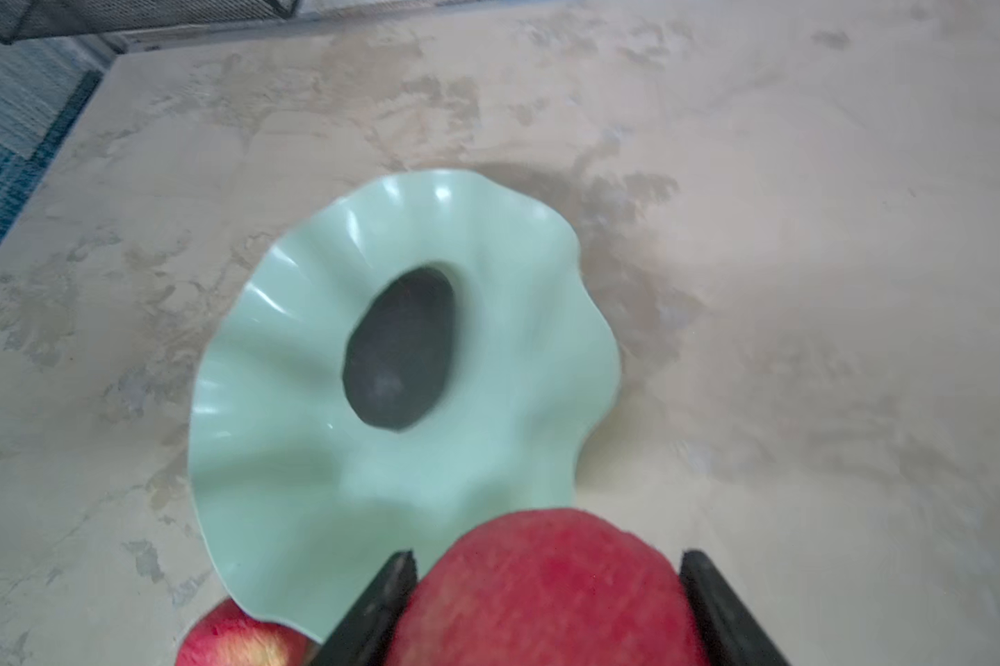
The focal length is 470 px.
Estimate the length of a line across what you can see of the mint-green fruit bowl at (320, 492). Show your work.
Physical size ≈ 22.1 cm
Opposite edges: (192, 493), (581, 283)
Size in the image = √((581 − 192)² + (493 − 283)²) = 442 px
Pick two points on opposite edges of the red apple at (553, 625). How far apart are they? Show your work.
Physical size ≈ 4.9 cm
Opposite edges: (397, 625), (694, 625)
Size in the image = 694 − 397 = 297 px
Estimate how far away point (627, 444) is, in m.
0.258
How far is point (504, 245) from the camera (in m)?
0.280
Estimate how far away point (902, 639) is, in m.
0.204
